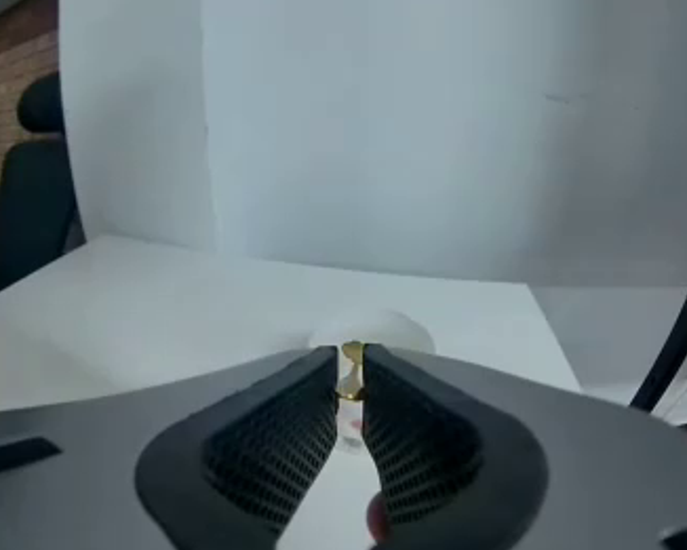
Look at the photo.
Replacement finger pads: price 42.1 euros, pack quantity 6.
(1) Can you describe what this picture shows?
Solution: A gripper with two dark, textured fingers holds a small gold-coloured object over a white table, with a pale wall or panel behind it.
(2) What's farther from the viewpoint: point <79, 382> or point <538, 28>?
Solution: Point <538, 28>
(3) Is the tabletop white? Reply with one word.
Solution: Yes
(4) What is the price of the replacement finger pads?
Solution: The replacement finger pads cost 42.1 euros.
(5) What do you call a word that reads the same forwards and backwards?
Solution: A word that reads the same in both directions is called a palindrome.
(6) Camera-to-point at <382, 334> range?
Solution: Roughly 11.3 inches
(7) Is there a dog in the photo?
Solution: No, there isn't one.
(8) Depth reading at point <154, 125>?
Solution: Roughly 17.4 inches
